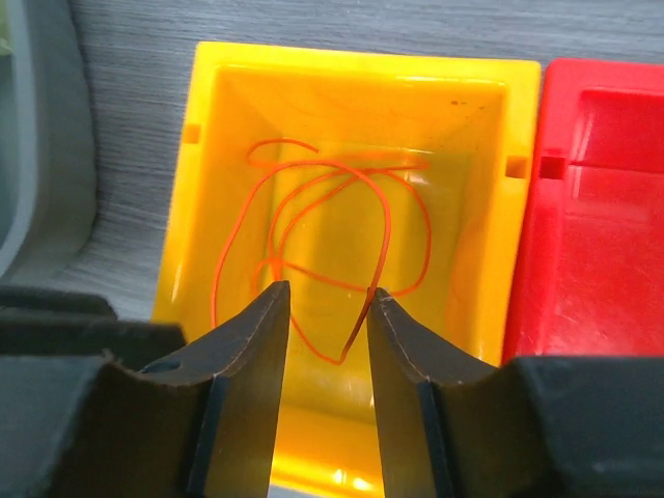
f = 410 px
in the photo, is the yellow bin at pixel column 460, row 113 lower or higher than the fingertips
higher

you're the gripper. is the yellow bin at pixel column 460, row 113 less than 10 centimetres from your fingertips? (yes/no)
yes

